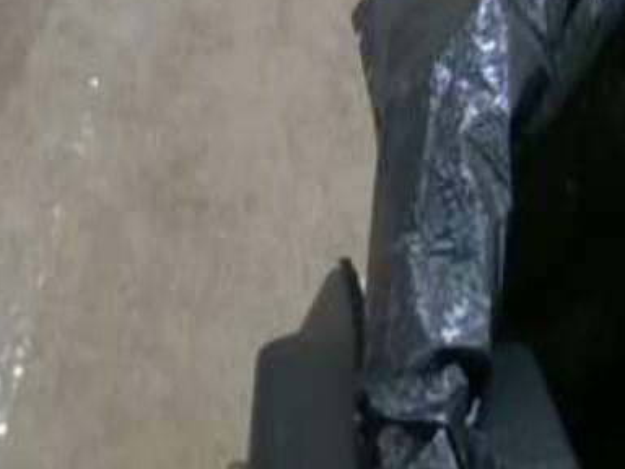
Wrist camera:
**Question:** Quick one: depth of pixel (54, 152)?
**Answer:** ~798mm

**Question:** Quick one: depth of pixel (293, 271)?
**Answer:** ~769mm

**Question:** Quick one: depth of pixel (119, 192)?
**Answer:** ~783mm

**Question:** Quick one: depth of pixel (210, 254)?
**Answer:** ~760mm

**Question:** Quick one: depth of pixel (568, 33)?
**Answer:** ~145mm

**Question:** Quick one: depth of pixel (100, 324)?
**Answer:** ~689mm

